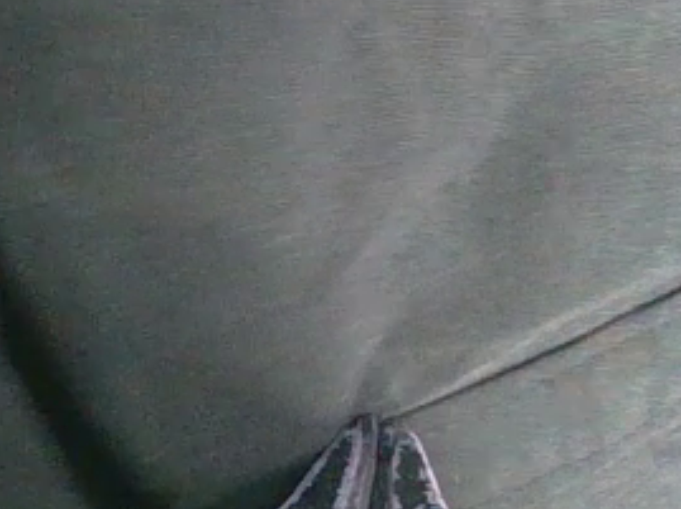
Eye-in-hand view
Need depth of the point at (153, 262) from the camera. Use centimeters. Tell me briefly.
Close to 10.7 centimeters.

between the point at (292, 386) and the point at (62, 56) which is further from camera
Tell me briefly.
The more distant is the point at (292, 386).

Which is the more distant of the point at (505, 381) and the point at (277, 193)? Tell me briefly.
The point at (505, 381) is deeper.

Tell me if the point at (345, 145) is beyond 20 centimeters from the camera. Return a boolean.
False

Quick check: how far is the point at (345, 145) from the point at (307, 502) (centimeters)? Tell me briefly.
It's about 4.1 centimeters.

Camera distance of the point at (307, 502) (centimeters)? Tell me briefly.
Maybe 10.8 centimeters.

